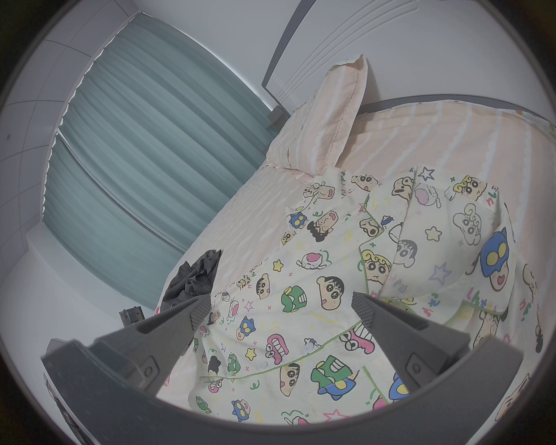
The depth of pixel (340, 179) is 277 millimetres.
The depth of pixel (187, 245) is 1555 millimetres.
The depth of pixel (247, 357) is 198 millimetres.
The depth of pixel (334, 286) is 189 millimetres.
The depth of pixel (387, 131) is 301 millimetres.
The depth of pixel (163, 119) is 1003 millimetres.
